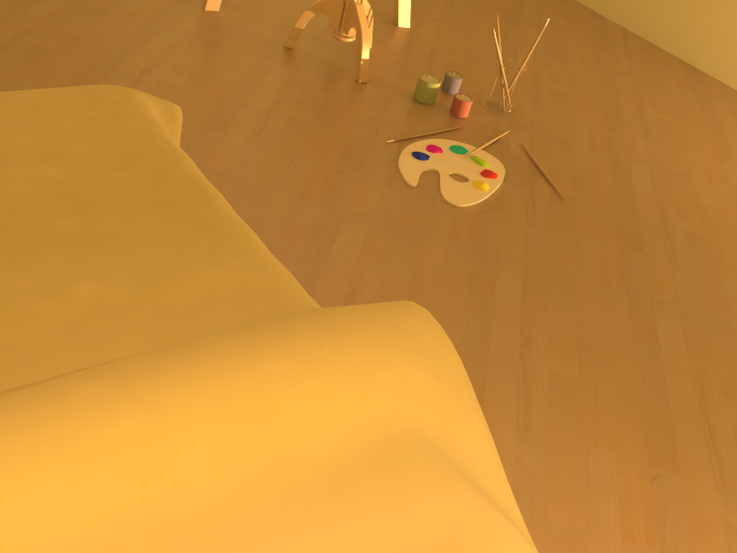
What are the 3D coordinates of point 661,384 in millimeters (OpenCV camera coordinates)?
(626, 231, 1900)

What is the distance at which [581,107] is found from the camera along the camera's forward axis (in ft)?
10.1

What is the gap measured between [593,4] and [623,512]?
10.1ft

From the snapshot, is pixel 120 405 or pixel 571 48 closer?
pixel 120 405

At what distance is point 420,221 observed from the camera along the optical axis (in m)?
2.22

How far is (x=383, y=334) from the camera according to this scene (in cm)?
106

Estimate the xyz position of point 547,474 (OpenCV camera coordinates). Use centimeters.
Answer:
(32, 36, 161)

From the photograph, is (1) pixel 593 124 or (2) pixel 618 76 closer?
(1) pixel 593 124

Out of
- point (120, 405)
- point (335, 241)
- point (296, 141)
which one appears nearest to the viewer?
point (120, 405)

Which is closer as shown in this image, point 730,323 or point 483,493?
point 483,493

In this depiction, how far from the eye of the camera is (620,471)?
5.45 feet

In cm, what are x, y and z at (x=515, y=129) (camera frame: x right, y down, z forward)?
(47, -47, 281)

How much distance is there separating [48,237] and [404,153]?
147 centimetres

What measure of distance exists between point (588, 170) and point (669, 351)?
2.74 ft

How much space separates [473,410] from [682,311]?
4.02ft

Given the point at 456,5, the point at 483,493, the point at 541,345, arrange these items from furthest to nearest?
the point at 456,5 > the point at 541,345 > the point at 483,493

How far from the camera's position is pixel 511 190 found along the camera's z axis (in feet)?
8.08

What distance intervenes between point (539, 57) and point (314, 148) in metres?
1.38

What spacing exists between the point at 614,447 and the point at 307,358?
0.93 metres

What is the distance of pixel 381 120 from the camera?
264cm

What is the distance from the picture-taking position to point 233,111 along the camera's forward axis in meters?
2.47

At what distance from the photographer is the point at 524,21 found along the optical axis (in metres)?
3.73

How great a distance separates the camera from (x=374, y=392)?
40.0 inches
